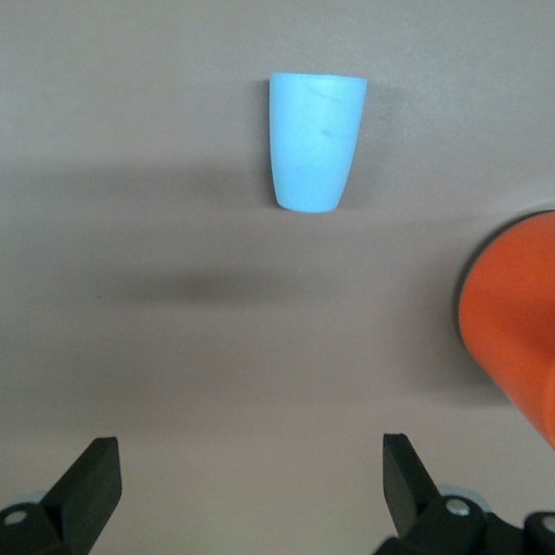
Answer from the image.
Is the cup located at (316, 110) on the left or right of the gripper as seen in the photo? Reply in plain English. To grasp the cup located at (316, 110), the jaws have to slide right.
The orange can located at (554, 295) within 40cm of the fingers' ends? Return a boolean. True
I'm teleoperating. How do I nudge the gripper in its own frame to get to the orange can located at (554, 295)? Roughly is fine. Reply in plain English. In the end effector's own frame, reaching the orange can located at (554, 295) takes a move of 20cm to the right, 3cm up and 15cm forward.
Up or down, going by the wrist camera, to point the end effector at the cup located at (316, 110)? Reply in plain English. In the gripper's camera frame, the direction toward the cup located at (316, 110) is up.
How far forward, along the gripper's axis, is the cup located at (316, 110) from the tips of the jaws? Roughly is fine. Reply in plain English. In the gripper's forward direction, the gap from the tips to the cup located at (316, 110) measures 18cm.
